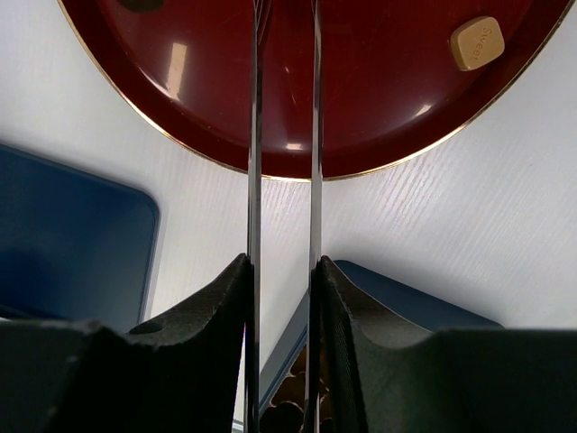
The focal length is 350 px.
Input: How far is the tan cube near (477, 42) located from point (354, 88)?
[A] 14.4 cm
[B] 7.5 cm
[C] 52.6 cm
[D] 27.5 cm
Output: B
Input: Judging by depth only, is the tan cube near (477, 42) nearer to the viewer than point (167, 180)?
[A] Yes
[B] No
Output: A
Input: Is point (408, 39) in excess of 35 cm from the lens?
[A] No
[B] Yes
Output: A
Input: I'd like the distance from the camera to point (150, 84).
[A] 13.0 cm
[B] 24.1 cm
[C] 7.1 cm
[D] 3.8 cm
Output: B
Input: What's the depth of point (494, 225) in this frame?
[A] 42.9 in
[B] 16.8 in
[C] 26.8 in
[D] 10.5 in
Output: D
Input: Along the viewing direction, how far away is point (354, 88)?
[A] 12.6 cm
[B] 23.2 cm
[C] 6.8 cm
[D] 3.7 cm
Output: B
